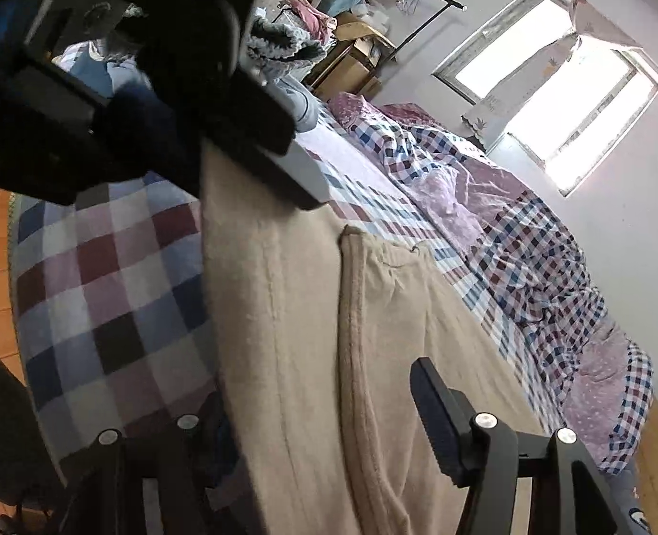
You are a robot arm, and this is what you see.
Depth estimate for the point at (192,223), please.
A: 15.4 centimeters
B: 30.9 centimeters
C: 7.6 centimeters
A

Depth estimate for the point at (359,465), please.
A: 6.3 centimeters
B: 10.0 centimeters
B

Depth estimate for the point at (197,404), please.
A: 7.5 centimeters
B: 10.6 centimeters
B

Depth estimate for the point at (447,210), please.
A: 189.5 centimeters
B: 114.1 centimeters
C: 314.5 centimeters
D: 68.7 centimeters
D

